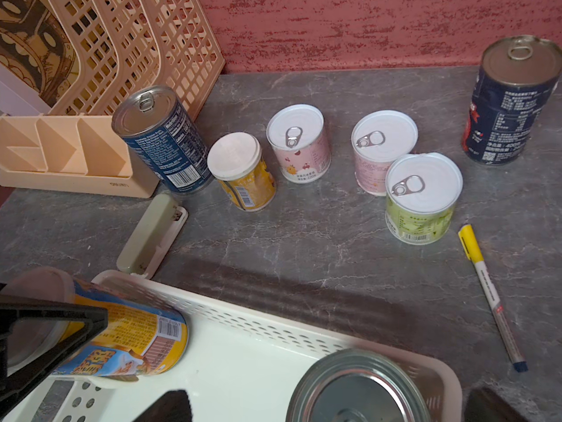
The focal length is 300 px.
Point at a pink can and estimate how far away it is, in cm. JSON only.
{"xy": [297, 136], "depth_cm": 37.6}
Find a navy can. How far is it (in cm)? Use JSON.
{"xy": [521, 66], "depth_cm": 29.5}
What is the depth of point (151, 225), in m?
0.375
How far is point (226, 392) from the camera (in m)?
0.302
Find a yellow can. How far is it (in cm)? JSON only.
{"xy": [235, 158], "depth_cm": 35.3}
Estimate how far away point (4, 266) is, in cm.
44.3
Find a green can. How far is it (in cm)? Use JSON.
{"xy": [424, 181], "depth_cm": 30.8}
